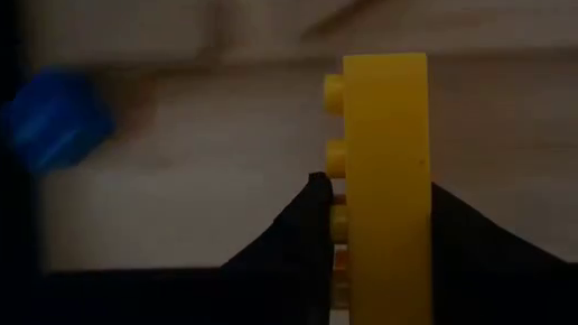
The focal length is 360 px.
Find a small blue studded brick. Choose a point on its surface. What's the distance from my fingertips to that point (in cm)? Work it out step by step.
Where the fingertips would meet: at (372, 189), depth ~ 11.0 cm
Small blue studded brick: at (58, 122), depth ~ 15.1 cm
Forward = object depth - fingertip depth = 15.1 - 11.0 = 4.1 cm
Right of the fingertips ~ -12.7 cm
Down from the fingertips ~ -2.1 cm
Total distance = sqrt(forward**2 + right**2 + down**2) = sqrt(4.1**2 + (-12.7)**2 + (-2.1)**2) = 13.5 cm
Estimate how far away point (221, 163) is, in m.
0.156
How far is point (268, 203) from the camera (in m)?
0.153
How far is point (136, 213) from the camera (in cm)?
16.9
